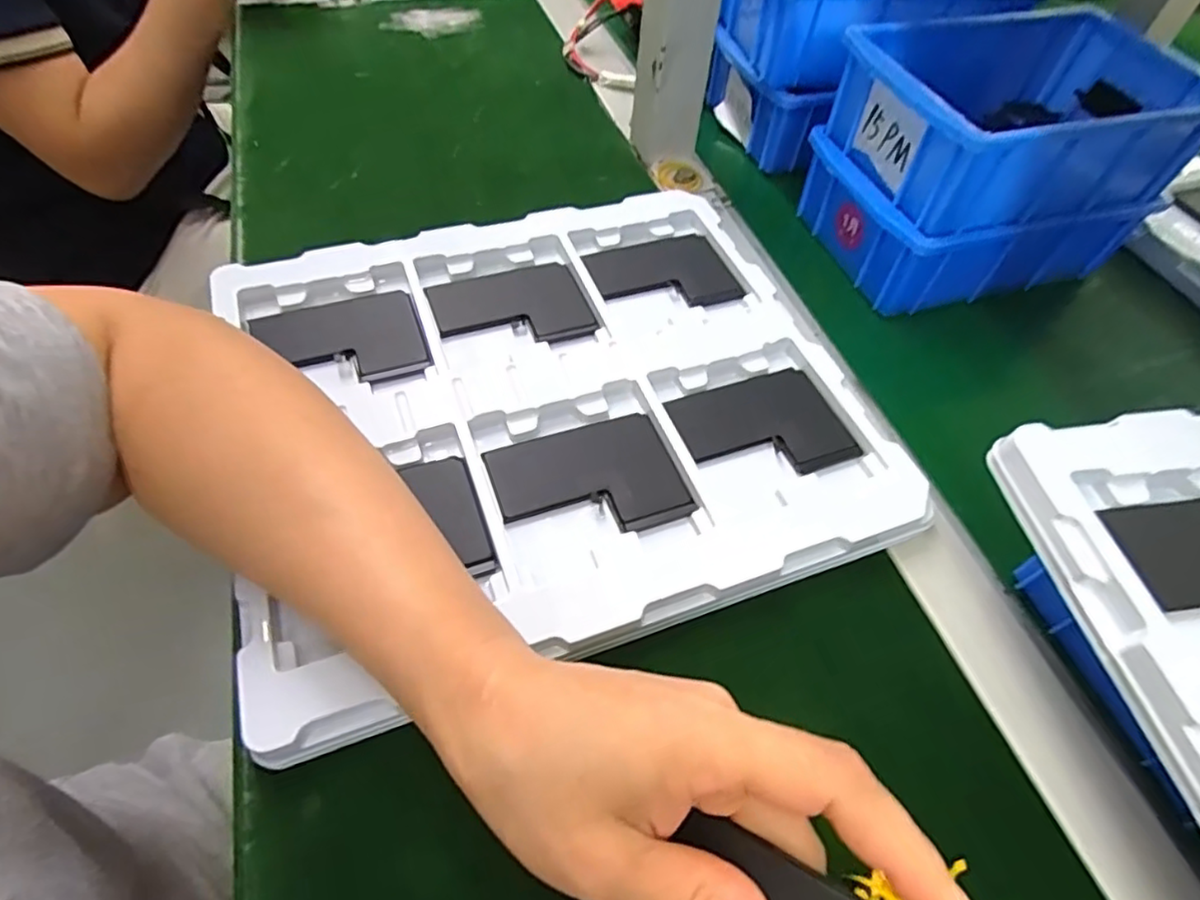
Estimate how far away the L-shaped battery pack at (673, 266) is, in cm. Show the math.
Opposite edges: (582, 258), (744, 294)
True size ≈ 10.7 cm
Apparent size = sqrt((744 - 582)^2 + (294 - 258)^2) = 166 px
Focal length ≈ 640 px
Distance = focal length * true size / apparent size = 640 * 10.7 / 166 = 41.3 cm
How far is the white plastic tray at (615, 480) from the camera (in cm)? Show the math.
Opposite edges: (240, 729), (928, 479)
True size ≈ 39.4 cm
Apparent size = sqrt((928 - 240)^2 + (729 - 479)^2) = 732 px
Distance = focal length * true size / apparent size = 640 * 39.4 / 732 = 34.4 cm
